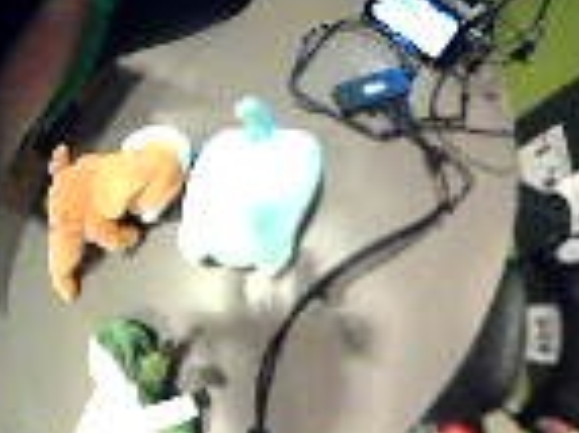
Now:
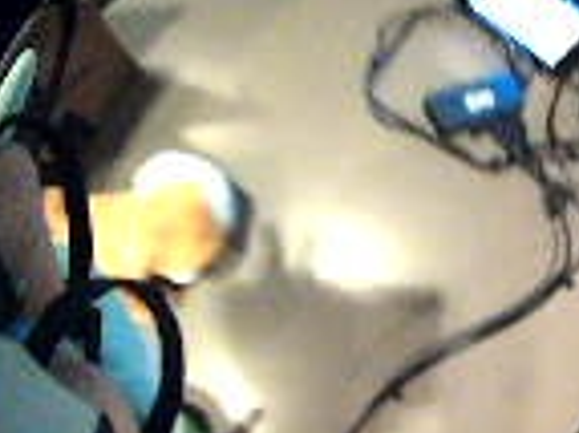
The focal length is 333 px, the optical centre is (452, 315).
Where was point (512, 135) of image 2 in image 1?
[399, 112]
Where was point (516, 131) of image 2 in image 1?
[403, 109]
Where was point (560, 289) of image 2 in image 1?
[436, 224]
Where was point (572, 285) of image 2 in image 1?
[446, 222]
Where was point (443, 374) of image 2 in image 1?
[346, 291]
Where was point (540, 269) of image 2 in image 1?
[421, 210]
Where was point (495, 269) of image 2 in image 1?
[385, 210]
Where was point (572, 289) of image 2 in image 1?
[451, 227]
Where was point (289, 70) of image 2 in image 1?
[234, 69]
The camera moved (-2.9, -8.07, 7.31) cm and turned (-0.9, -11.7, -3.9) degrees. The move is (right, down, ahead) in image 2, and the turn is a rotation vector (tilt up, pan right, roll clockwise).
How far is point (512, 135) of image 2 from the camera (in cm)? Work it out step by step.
Same point in image 1: (399, 112)
Lens distortion: too large to triangulate
Depth by eye: about 25.7 cm
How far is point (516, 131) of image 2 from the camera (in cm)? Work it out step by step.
Same point in image 1: (403, 109)
Lens distortion: too large to triangulate
Depth by eye: about 25.8 cm
